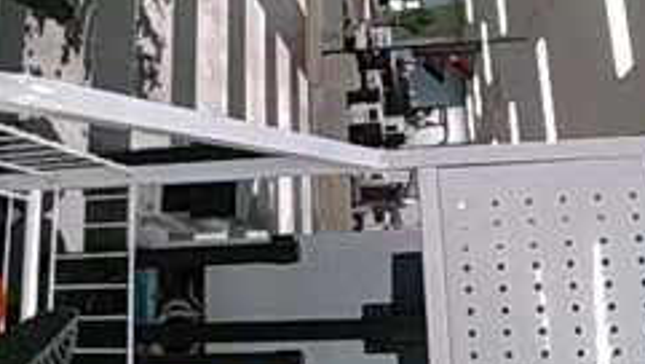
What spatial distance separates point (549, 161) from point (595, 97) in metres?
4.63

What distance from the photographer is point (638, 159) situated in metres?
0.44

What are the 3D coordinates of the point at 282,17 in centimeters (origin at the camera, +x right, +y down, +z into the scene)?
(-40.0, -162.7, 566.5)

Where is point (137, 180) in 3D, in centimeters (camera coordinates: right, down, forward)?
(-16.3, -0.1, 50.6)

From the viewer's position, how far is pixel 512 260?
0.44 m

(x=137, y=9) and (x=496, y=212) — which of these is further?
(x=137, y=9)

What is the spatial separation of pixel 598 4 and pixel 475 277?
4671mm

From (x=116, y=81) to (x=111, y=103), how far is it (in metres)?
2.33

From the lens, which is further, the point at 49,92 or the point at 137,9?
the point at 137,9

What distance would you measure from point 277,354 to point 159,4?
2.03 m

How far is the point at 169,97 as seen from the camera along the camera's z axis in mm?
2992

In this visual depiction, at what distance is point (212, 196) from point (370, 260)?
0.62 metres

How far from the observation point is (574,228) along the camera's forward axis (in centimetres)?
43.7

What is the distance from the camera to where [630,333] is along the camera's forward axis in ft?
1.38

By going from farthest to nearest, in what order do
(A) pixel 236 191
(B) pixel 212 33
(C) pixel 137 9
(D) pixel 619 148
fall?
1. (B) pixel 212 33
2. (C) pixel 137 9
3. (A) pixel 236 191
4. (D) pixel 619 148

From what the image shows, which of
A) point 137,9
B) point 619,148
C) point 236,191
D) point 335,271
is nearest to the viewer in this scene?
point 619,148

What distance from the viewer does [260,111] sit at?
4637 millimetres

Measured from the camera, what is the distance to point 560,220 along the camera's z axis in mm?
440

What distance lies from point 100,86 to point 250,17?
2.39 metres

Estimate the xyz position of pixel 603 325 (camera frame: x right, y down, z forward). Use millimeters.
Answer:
(203, 103, 425)

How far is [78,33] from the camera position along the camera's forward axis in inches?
87.05

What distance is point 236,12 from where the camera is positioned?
423.0 cm
